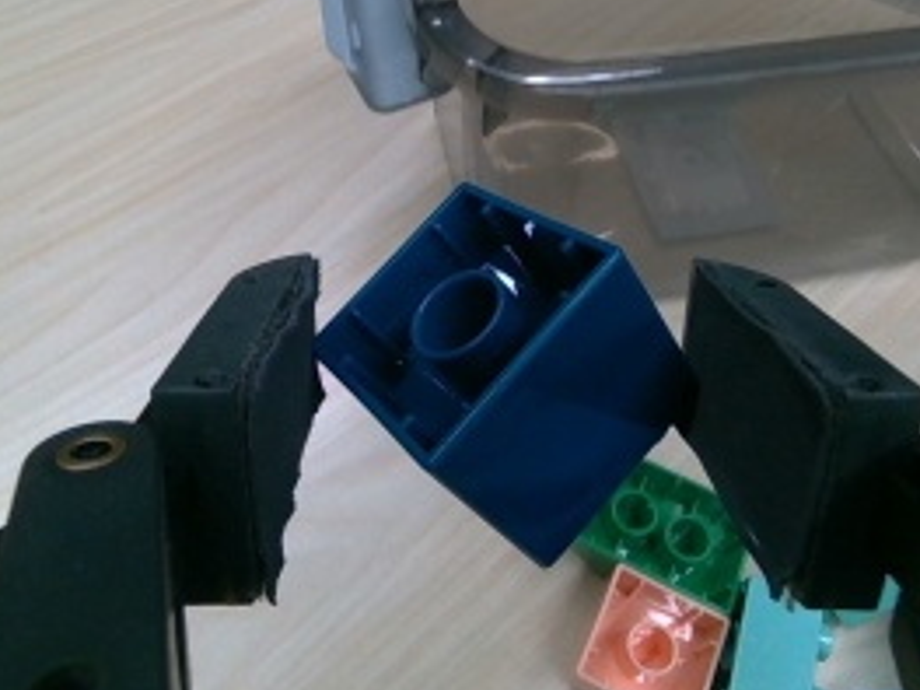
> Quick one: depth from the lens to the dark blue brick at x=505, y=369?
Approximately 8.6 cm.
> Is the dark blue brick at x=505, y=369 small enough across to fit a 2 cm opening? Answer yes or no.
No.
